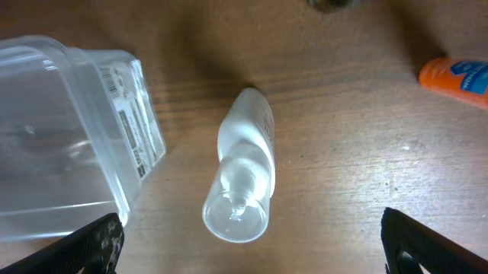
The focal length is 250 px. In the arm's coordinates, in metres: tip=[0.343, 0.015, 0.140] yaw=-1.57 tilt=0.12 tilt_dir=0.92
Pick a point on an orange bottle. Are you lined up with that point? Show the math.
Orange bottle: at (453, 77)
Where the gripper would land: (248, 181)
Gap right in the image ≈ 0.135 m
Gap up in the image ≈ 0.045 m
Image right, in the arm's axes = (cos(yaw), sin(yaw)) = (cos(-1.57), sin(-1.57)) = (0.001, -1.000)
Image up, in the arm's axes = (-sin(yaw), cos(yaw)) = (1.000, 0.001)
Move = gap right × image right + gap up × image up = 0.135 × (0.001, -1.000) + 0.045 × (1.000, 0.001) = (0.045, -0.135) m
New position = tip + move = (0.343, 0.015) + (0.045, -0.135) = (0.388, -0.120) m
Length of the move = √(0.045² + (-0.135)²) = 0.142 m
Lined up (within 0.02 m)? 0.142 ≥ 0.02, so no
